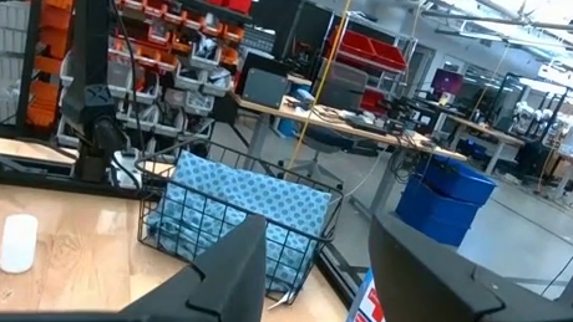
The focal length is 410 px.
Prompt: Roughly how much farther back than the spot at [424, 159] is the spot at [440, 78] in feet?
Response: Depth difference is 6.1 feet.

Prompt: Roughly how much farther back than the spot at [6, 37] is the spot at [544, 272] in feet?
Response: Depth difference is 3.5 feet.

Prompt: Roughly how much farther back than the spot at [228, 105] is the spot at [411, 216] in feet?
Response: Depth difference is 3.0 feet.

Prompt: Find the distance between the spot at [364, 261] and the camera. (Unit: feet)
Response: 8.9 feet.

